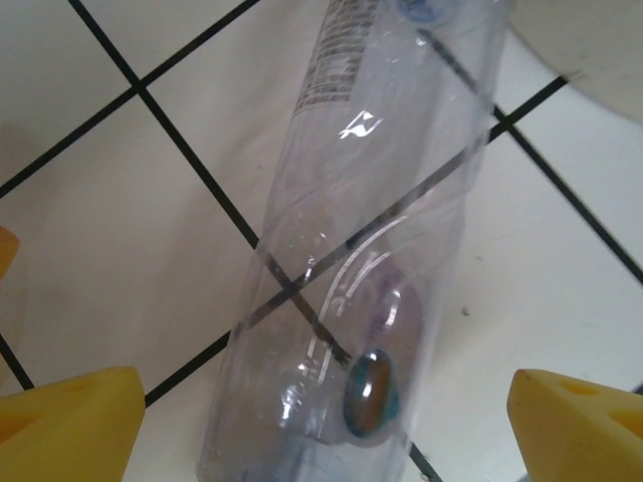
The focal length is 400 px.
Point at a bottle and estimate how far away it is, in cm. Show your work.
Pixel: (325, 369)
Edges: (265, 219), (452, 265)
Apparent size = √((452 − 265)² + (265 − 219)²) = 193 px
Real size ≈ 6.9 cm
Depth = focal length × real size ÷ apparent size = 400 × 6.9 ÷ 193 = 14.3 cm
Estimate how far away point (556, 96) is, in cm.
14.4
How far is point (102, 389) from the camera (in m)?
0.078
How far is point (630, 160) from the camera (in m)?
0.140
